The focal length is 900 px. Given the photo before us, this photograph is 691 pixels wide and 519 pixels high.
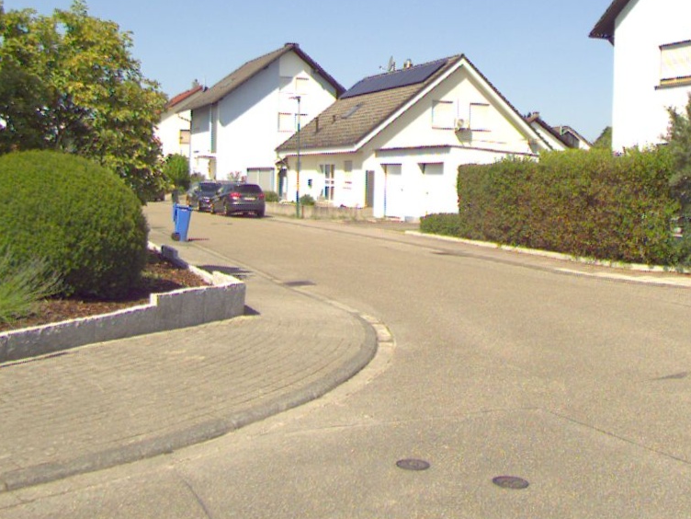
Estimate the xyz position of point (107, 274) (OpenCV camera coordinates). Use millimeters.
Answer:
(-2483, 145, 9523)

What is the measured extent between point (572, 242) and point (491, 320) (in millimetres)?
9963

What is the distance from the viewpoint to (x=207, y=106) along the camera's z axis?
68882 mm

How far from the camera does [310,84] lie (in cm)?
6916

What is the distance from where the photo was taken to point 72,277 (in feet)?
30.1

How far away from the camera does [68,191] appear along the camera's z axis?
358 inches

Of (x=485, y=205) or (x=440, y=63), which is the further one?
(x=440, y=63)

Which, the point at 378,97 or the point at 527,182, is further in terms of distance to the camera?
the point at 378,97

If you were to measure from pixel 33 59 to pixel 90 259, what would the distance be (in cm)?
418

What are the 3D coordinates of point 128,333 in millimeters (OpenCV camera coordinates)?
(-1977, 641, 8348)

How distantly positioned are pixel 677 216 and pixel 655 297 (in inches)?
204

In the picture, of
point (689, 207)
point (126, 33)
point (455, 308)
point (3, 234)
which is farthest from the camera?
point (689, 207)

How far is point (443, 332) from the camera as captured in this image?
369 inches

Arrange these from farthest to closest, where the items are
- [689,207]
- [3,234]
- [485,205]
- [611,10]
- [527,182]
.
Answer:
[611,10] → [485,205] → [527,182] → [689,207] → [3,234]

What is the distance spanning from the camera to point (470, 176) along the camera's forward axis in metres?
23.9

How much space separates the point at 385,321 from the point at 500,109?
1427 inches

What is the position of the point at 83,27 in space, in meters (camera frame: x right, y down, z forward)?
(-3.71, -3.16, 12.66)

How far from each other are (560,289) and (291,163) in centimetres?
3947

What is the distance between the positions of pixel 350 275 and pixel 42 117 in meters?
5.38

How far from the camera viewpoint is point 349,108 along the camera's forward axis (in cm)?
4710

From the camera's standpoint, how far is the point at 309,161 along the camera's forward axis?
49.0 m

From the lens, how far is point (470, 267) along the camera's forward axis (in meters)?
16.6

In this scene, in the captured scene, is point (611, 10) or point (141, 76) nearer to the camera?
point (141, 76)
